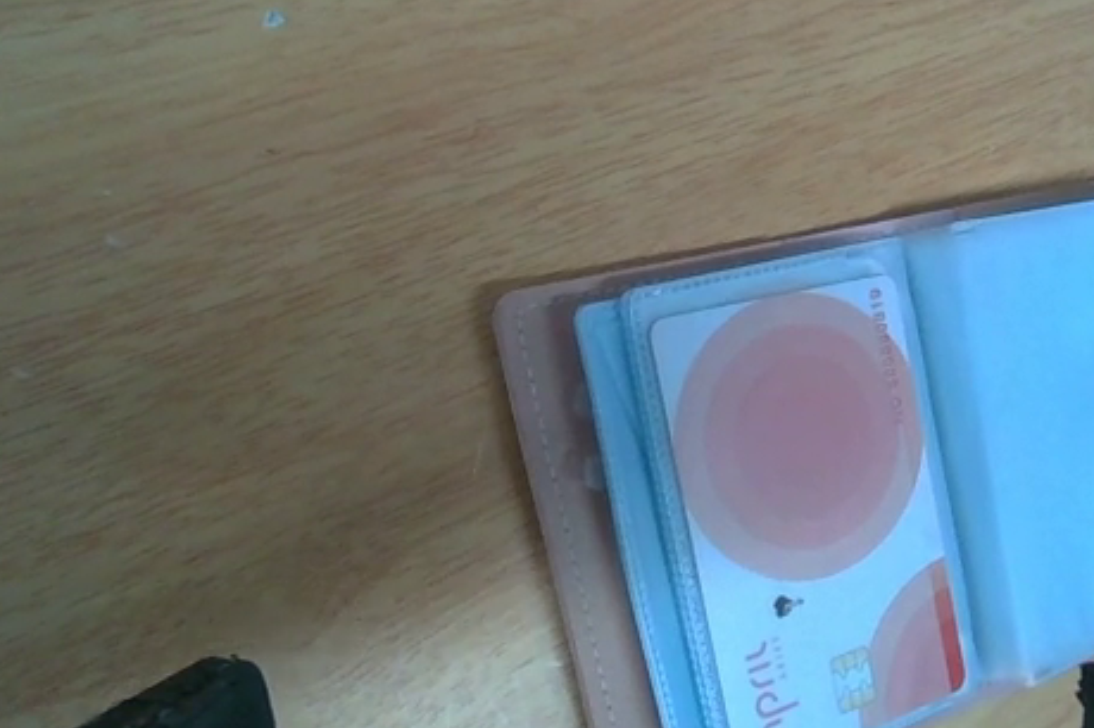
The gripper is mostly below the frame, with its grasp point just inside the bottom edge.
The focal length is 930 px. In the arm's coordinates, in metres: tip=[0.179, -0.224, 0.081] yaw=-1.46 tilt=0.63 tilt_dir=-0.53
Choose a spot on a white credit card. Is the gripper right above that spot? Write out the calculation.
White credit card: pixel (797, 422)
Where the gripper would land: (502, 590)
Gap right in the image ~ 0.052 m
Gap up in the image ~ 0.030 m
Image right, in the arm's axes = (cos(yaw), sin(yaw)) = (cos(-1.46), sin(-1.46)) = (0.111, -0.994)
Image up, in the arm's axes = (-sin(yaw), cos(yaw)) = (0.994, 0.111)
Move = gap right * image right + gap up * image up = 0.052 * (0.111, -0.994) + 0.030 * (0.994, 0.111) = (0.036, -0.048) m
New position = tip + move = (0.179, -0.224) + (0.036, -0.048) = (0.215, -0.272) m
Distance to move = sqrt(0.036**2 + (-0.048)**2) = 0.060 m
Lined up (within 0.02 m)? 0.060 >= 0.02, so no
